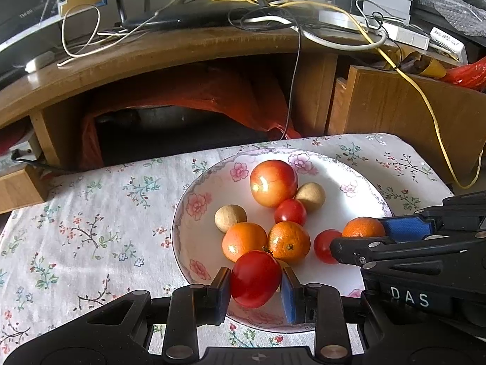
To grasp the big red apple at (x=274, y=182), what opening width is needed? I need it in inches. roughly 1.7 inches
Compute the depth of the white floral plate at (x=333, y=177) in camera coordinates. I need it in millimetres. roughly 246 millimetres
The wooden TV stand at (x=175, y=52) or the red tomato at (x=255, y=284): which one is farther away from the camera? the wooden TV stand
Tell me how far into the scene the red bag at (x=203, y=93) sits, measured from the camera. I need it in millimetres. roughly 327 millimetres
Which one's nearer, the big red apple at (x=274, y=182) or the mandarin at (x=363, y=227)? the mandarin
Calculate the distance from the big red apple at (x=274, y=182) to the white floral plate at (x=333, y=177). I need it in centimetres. roughly 6.7 centimetres
